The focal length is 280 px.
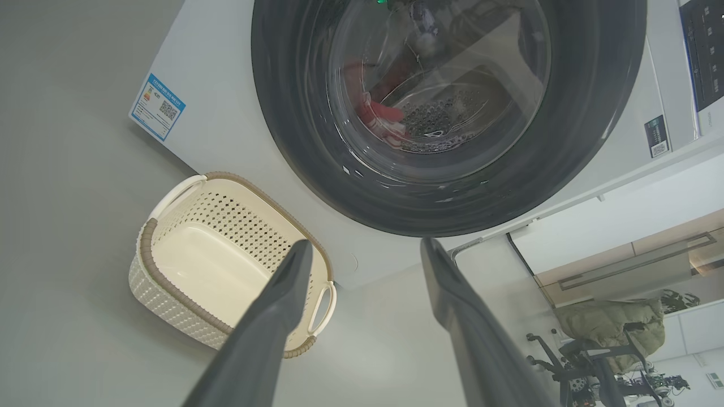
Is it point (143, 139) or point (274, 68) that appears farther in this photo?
point (143, 139)

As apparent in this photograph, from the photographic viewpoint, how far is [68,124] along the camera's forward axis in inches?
16.12

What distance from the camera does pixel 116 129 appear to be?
0.45 m

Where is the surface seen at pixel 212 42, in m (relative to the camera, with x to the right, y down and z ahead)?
(-0.187, -0.201, 0.339)

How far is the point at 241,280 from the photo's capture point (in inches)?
19.01

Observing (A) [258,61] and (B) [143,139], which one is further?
(B) [143,139]

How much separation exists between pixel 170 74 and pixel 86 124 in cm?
20.3

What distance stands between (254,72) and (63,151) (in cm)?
32.4

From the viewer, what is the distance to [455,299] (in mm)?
72

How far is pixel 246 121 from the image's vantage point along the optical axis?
0.41 meters

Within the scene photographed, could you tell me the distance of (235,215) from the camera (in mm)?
467

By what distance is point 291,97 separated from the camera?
1.213 ft

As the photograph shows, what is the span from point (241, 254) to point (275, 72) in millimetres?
314

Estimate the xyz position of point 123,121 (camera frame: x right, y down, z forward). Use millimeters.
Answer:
(-411, -141, 463)

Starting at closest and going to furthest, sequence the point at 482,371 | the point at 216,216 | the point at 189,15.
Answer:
1. the point at 482,371
2. the point at 189,15
3. the point at 216,216

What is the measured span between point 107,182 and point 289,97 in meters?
0.32

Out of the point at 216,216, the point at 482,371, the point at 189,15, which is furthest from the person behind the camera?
the point at 216,216

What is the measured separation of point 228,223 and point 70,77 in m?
0.37

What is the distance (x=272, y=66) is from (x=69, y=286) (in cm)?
37.4

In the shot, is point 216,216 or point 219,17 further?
point 216,216

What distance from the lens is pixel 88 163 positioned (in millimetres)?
405

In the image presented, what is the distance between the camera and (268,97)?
0.36 m

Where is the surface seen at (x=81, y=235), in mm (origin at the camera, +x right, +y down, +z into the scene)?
(-379, 44, 361)
